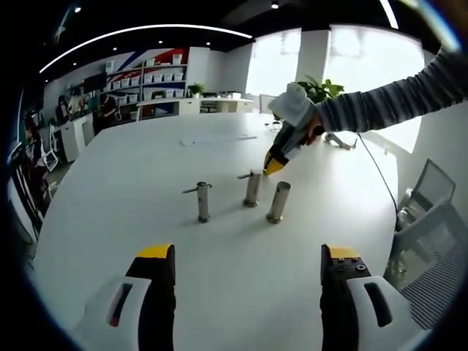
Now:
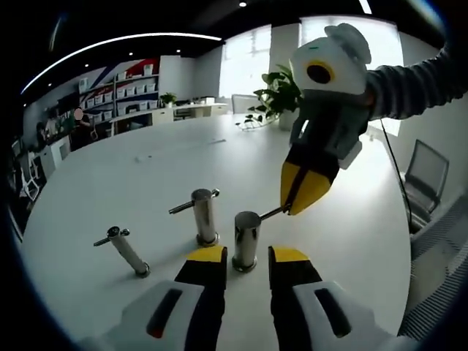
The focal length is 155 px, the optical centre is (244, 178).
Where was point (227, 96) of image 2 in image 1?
[254, 94]
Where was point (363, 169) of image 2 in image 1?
[368, 177]
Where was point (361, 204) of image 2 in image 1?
[358, 201]
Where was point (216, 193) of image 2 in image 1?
[263, 171]
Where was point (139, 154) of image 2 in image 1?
[182, 140]
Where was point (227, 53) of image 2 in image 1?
[257, 51]
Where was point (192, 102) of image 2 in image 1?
[219, 95]
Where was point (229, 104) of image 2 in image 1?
[255, 102]
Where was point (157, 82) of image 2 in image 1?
[185, 72]
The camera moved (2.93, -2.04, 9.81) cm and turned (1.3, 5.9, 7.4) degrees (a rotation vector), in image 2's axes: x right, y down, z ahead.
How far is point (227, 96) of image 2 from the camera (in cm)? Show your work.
Same point in image 1: (254, 94)
Lens distortion: too large to triangulate
Estimated depth ~ 382.1 cm
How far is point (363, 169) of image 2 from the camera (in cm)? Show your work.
Same point in image 1: (368, 177)
Lens distortion: too large to triangulate
Estimated depth ~ 38.8 cm
